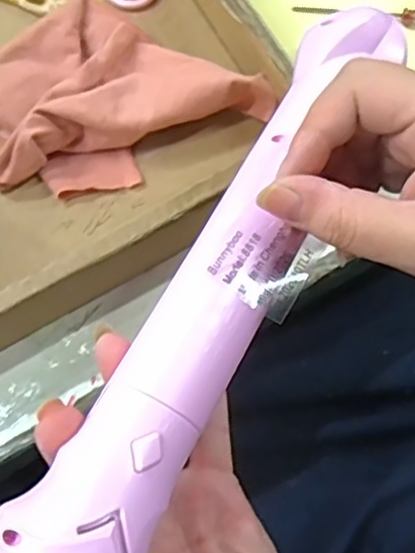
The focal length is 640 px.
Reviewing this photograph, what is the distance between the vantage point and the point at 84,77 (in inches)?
16.08

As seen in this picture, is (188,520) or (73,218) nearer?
(188,520)

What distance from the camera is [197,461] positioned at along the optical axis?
25.1cm

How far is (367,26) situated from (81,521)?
22.9 centimetres

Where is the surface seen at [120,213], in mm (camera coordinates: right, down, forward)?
(-54, -39, 408)

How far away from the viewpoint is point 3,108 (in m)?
0.415

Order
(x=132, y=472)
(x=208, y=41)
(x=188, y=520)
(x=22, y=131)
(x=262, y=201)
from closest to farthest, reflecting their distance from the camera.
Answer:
(x=132, y=472) → (x=262, y=201) → (x=188, y=520) → (x=22, y=131) → (x=208, y=41)

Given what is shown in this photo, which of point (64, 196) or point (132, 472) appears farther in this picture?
point (64, 196)

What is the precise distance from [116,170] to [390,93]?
0.238m

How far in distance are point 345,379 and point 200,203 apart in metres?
0.201

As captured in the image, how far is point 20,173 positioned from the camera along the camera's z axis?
0.403m

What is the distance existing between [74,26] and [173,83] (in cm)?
8.9

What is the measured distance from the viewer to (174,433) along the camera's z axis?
8.22 inches

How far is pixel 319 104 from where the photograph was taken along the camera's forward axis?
0.216m

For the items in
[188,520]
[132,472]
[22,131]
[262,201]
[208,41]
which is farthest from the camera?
[208,41]

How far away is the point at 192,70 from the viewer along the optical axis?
40.1 cm

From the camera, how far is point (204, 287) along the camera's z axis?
227 mm

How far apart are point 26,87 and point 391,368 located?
1.043 feet

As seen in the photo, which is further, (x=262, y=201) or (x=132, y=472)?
(x=262, y=201)

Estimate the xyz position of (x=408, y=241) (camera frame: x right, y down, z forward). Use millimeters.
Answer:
(67, -12, 213)

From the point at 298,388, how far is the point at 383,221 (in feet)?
0.948

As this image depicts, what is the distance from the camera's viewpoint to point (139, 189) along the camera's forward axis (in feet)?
1.353

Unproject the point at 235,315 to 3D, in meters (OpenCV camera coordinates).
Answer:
(0.010, 0.014, 0.228)
